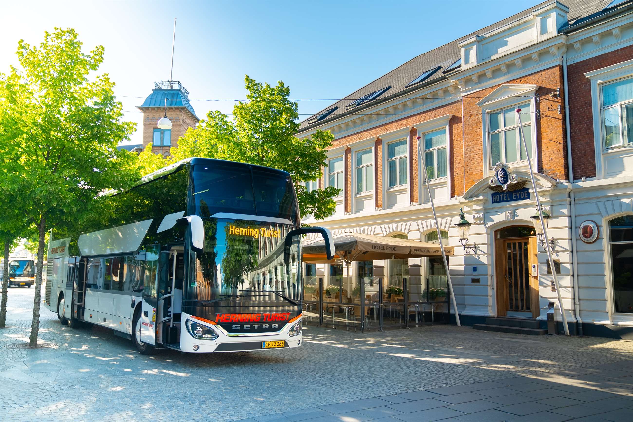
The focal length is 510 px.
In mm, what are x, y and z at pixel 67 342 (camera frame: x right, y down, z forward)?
(-6350, 3372, 12945)

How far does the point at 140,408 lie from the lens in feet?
21.3

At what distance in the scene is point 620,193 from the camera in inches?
539

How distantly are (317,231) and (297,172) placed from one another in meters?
6.87

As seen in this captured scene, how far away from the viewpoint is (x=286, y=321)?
33.1ft

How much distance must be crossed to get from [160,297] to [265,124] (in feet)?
27.6

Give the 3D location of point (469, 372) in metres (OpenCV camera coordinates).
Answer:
(2.80, 2.96, 9.29)

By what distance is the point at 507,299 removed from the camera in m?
16.6

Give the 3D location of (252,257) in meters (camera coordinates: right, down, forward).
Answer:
(-1.23, 0.90, 9.76)

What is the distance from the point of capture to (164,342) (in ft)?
33.1

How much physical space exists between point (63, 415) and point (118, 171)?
308 inches

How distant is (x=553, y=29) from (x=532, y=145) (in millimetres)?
3493

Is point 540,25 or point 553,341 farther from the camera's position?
point 540,25

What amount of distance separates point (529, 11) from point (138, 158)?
16.0 meters

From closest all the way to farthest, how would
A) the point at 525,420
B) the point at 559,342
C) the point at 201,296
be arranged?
the point at 525,420
the point at 201,296
the point at 559,342

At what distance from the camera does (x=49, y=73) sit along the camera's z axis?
40.8 ft

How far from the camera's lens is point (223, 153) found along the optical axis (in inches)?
672

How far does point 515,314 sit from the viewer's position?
642 inches

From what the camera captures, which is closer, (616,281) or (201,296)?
(201,296)

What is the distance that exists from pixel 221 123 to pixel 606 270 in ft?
41.2

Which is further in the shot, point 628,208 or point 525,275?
point 525,275

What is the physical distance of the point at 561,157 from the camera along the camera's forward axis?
49.1 feet

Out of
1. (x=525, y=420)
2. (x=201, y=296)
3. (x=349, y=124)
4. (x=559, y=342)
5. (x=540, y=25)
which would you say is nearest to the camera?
(x=525, y=420)
